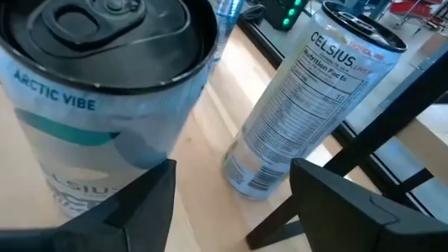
For the jaws to point directly at the can @ [101, 70], the camera frame direction is up.
In the left-right direction, the can @ [101, 70] is displaced from the claw by 4 cm left.
By my estimate, the can @ [101, 70] is 7 cm from the camera.
